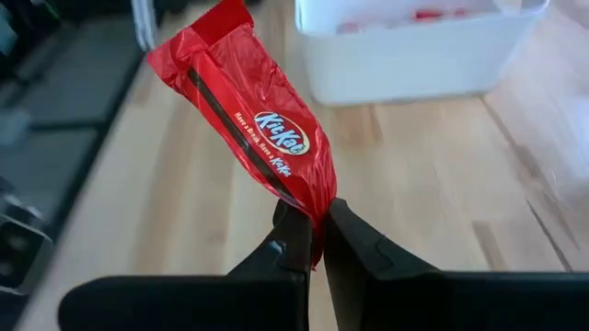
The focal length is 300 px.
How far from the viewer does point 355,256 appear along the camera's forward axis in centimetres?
6.7

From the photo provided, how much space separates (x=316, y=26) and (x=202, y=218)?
0.836ft

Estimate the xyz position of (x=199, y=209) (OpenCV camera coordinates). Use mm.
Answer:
(-77, 37, 245)

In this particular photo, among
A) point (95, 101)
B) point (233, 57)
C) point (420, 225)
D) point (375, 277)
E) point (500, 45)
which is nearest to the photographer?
point (375, 277)

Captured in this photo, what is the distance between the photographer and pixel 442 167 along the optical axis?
0.786ft

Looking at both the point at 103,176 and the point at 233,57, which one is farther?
the point at 103,176

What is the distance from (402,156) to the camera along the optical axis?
9.90 inches

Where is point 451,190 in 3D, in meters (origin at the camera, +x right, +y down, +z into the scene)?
(0.120, 0.021, 0.227)

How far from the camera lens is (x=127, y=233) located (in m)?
0.238

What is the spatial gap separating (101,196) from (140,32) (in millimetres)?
267

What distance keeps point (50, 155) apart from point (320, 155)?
336 mm

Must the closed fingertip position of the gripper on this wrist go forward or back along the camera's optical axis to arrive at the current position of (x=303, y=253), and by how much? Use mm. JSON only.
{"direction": "back", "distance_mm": 43}

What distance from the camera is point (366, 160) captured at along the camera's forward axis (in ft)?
0.831

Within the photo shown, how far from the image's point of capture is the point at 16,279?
0.661ft

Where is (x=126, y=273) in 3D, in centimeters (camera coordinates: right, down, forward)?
(-12.2, 8.1, 21.8)

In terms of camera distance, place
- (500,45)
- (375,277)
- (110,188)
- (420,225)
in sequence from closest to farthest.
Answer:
(375,277) < (420,225) < (500,45) < (110,188)

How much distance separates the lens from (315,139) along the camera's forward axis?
0.318ft

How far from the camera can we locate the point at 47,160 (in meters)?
0.303

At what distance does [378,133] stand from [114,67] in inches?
14.01

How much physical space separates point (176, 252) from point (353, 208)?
0.137 metres

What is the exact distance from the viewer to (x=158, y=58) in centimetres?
9.6

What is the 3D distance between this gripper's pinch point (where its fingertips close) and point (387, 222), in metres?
0.126

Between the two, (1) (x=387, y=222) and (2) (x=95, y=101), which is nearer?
(1) (x=387, y=222)

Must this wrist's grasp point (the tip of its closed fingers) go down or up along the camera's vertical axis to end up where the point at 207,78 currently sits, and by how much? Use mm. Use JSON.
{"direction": "up", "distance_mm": 45}

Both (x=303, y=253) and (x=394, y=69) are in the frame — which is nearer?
(x=303, y=253)

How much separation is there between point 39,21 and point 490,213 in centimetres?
67.5

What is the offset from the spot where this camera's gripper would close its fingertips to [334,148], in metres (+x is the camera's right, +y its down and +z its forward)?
(0.025, -0.032, 0.156)
